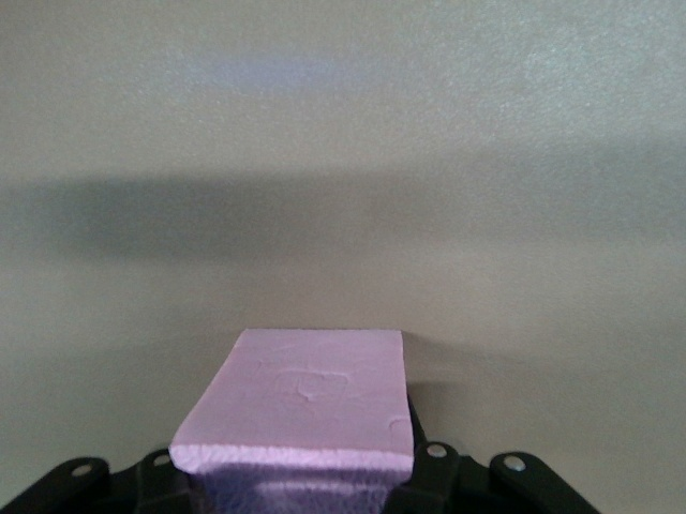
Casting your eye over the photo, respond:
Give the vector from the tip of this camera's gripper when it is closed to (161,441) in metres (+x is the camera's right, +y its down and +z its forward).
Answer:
(-0.070, 0.020, 0.016)

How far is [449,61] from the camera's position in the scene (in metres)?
0.126

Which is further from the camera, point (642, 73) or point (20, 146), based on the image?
point (20, 146)

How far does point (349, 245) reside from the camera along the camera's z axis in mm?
146

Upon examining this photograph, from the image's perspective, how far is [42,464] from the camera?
19.0 centimetres

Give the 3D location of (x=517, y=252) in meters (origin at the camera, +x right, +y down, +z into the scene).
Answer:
(0.058, -0.002, 0.141)

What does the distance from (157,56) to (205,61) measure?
16 millimetres

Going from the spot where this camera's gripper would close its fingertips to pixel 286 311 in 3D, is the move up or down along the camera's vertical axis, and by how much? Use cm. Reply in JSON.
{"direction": "up", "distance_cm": 4.0}

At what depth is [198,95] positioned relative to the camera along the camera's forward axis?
13.6 cm

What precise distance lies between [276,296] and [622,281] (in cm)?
12.1

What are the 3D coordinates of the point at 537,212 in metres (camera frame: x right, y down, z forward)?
(0.063, -0.015, 0.136)

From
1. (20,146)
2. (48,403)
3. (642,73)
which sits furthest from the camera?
(48,403)

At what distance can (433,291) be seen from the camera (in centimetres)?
14.8

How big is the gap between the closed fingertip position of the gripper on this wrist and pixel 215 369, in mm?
44

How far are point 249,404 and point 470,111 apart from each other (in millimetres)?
110

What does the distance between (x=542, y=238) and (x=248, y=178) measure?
10.2 cm

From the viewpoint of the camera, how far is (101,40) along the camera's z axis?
0.439 ft

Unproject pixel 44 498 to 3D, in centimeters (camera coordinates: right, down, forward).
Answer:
(-6.9, 5.5, 9.4)

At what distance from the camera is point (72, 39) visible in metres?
0.135

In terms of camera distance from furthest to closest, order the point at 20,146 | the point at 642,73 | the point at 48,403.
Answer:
1. the point at 48,403
2. the point at 20,146
3. the point at 642,73

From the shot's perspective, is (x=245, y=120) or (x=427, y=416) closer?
(x=245, y=120)

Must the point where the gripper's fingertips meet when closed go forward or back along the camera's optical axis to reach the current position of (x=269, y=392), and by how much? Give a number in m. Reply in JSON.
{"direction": "back", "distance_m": 0.044}

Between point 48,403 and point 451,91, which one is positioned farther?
point 48,403

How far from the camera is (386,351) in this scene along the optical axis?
141 mm

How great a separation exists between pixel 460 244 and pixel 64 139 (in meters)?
0.143

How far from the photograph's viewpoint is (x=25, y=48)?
137 mm

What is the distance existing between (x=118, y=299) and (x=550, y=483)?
15.6 centimetres
